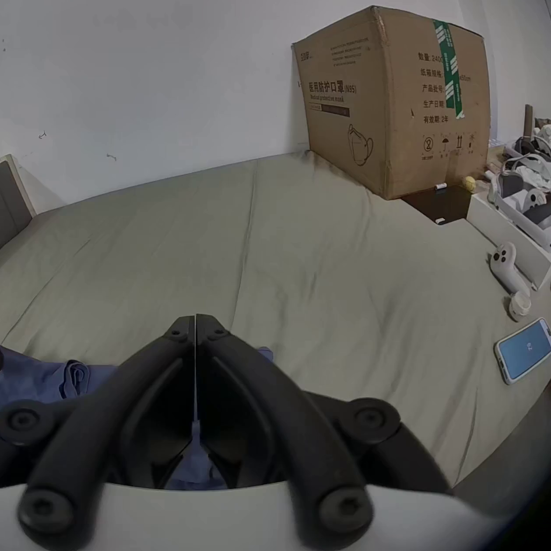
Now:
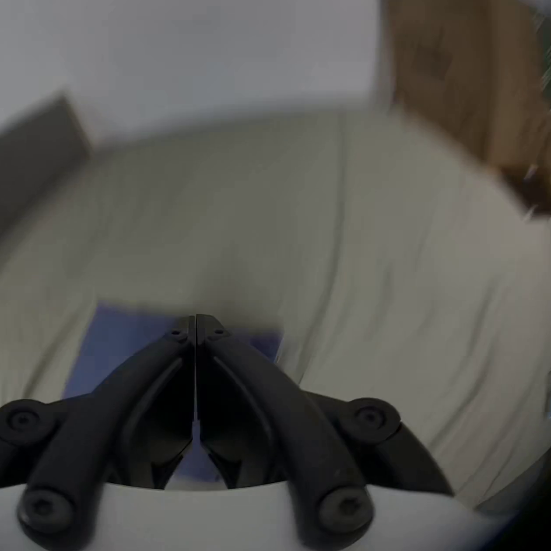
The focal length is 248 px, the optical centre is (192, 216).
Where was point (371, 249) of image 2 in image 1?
[269, 273]
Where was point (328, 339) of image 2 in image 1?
hidden
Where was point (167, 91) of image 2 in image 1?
[102, 159]
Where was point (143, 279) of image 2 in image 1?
[80, 321]
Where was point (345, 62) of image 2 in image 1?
[259, 120]
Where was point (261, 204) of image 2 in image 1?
[177, 252]
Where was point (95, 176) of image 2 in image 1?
[37, 239]
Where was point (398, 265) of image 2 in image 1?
[294, 281]
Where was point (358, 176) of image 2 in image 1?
[261, 218]
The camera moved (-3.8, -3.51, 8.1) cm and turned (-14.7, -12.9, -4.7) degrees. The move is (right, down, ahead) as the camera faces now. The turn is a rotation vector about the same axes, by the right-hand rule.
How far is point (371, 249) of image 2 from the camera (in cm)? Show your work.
Match in image 1: (269, 273)
Lens distortion: too large to triangulate
Depth ≈ 28.4 cm
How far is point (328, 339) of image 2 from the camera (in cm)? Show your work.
Match in image 1: hidden, so can't triangulate
Depth ≈ 22.4 cm
